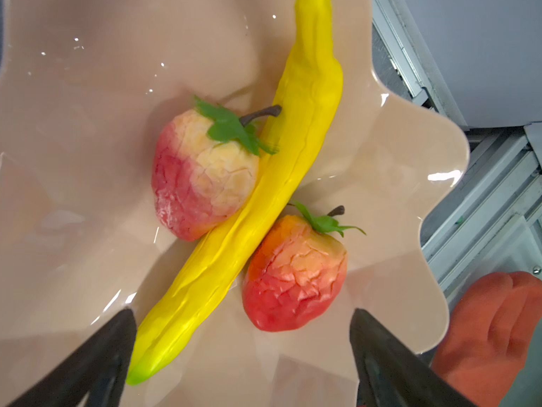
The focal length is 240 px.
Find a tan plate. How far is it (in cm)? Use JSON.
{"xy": [47, 130], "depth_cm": 10.1}
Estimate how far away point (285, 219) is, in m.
0.144
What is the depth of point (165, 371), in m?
0.148
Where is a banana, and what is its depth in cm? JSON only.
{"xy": [266, 189], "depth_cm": 12.8}
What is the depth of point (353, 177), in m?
0.152
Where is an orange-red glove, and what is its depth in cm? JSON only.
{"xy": [492, 332], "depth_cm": 22.3}
